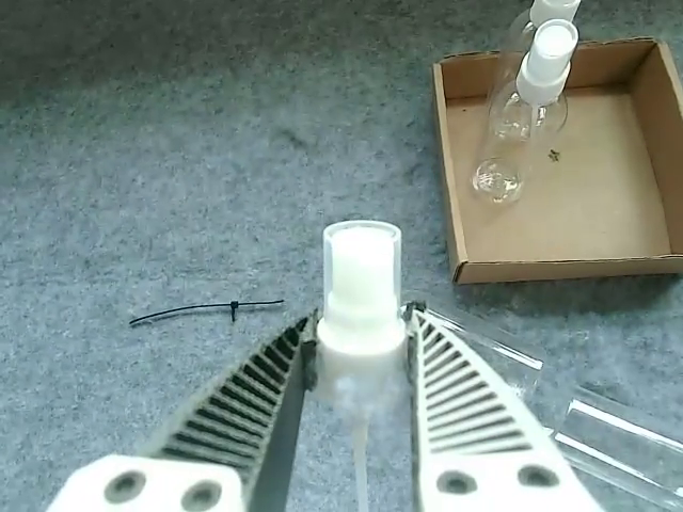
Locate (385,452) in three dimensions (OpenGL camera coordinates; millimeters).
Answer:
(26, -119, -292)

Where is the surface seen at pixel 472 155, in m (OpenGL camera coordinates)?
(0.095, 0.073, -0.351)

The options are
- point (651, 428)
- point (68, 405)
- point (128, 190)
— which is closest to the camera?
point (651, 428)

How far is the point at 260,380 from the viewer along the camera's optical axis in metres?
0.11

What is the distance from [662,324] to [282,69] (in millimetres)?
331

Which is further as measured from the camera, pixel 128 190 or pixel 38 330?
pixel 128 190

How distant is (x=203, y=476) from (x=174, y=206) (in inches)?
12.49

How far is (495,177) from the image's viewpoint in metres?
0.33

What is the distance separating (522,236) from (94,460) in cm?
31.6

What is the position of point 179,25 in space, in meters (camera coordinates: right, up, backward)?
(-0.144, 0.204, -0.428)

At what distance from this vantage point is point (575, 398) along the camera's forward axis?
11.42 inches

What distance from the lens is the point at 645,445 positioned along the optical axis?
27.7cm

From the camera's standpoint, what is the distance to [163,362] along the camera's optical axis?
0.33 meters

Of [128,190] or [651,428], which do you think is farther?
[128,190]

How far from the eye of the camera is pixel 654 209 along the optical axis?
0.32 metres

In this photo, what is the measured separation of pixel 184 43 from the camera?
42.0 cm

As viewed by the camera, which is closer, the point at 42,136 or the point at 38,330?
the point at 38,330

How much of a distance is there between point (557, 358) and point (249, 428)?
25.8cm

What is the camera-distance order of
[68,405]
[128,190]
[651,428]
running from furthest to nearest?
[128,190] > [68,405] > [651,428]

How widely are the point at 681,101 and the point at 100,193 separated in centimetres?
41.2

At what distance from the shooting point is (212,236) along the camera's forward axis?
13.93 inches

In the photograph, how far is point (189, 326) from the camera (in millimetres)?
332

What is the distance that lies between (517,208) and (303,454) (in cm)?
21.5
